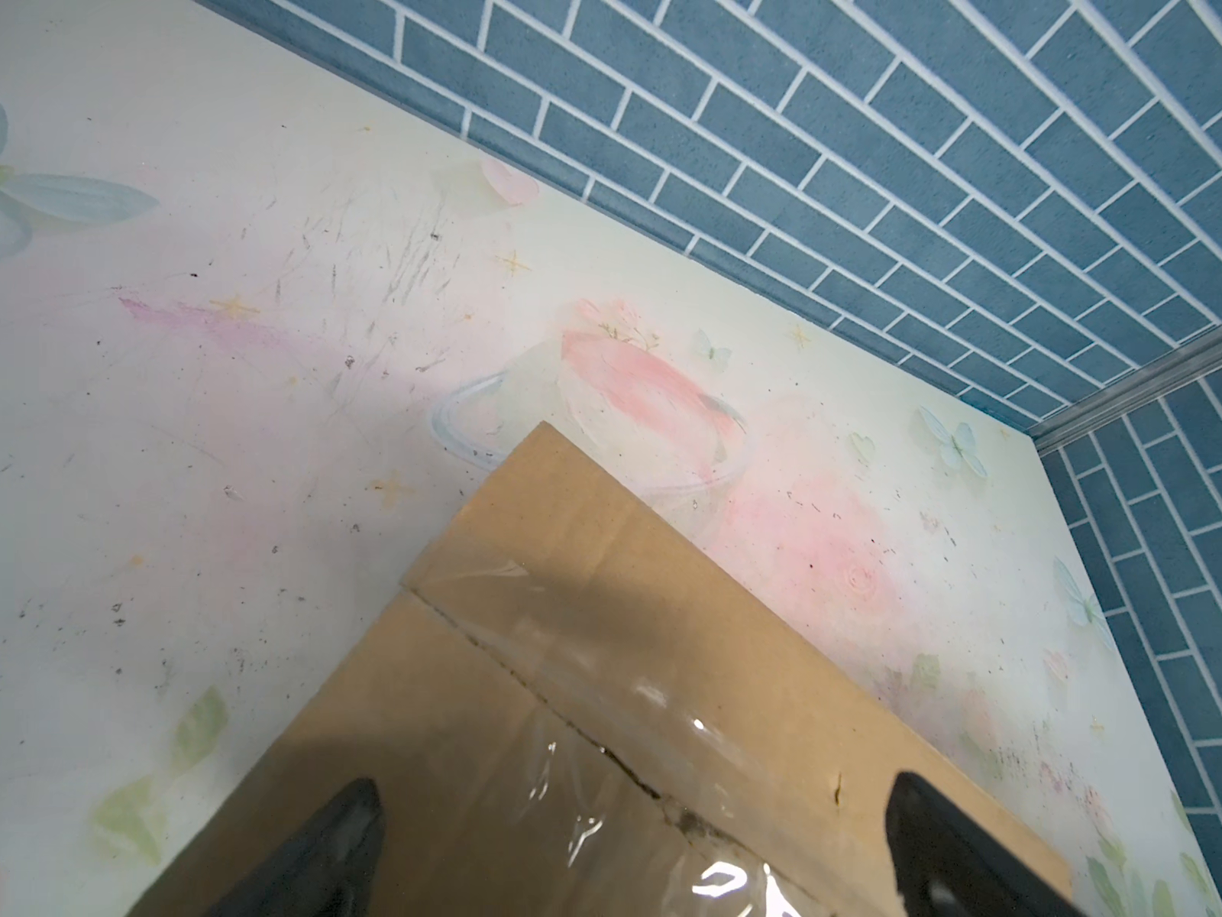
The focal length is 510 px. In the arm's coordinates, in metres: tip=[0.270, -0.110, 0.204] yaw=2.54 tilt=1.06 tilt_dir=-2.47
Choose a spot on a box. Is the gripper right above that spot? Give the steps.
Box: pixel (586, 816)
Where the gripper would land: (585, 803)
Gap right in the picture ≈ 0.000 m
Gap up in the picture ≈ -0.002 m
Picture right, in the arm's axes = (cos(yaw), sin(yaw)) = (cos(2.54), sin(2.54)) = (-0.824, 0.566)
Picture up, in the arm's axes = (-sin(yaw), cos(yaw)) = (-0.566, -0.824)
Move = gap right * picture right + gap up * picture up = 0.000 * (-0.824, 0.566) + (-0.002) * (-0.566, -0.824) = (0.001, 0.002) m
Goal = tip + move = (0.270, -0.110) + (0.001, 0.002) = (0.271, -0.108) m
Distance to move = sqrt(0.001^2 + 0.002^2) = 0.002 m
Lined up (within 0.02 m)? 0.002 < 0.02, so yes
